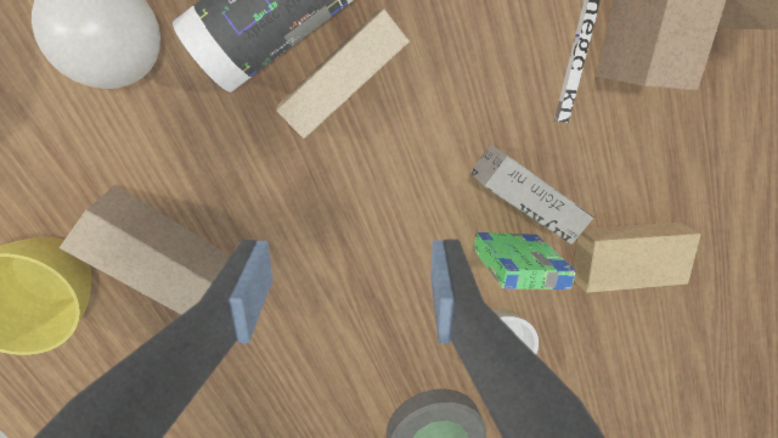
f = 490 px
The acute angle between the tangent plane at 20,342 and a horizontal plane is 85°.
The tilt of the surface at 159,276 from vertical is 90°.
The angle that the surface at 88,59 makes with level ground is 25°.
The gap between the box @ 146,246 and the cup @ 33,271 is 11 millimeters.
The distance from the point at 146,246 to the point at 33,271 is 105 millimeters.
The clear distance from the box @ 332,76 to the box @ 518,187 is 99 millimeters.
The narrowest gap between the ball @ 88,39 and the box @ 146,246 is 69 millimeters.
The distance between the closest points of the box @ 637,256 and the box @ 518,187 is 22 millimeters.
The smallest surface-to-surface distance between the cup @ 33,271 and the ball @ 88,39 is 106 millimeters.
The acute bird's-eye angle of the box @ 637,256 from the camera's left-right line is 0°.
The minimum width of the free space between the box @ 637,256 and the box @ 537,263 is 36 millimeters.
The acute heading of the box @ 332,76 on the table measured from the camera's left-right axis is 41°.
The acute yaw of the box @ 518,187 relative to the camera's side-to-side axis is 35°.
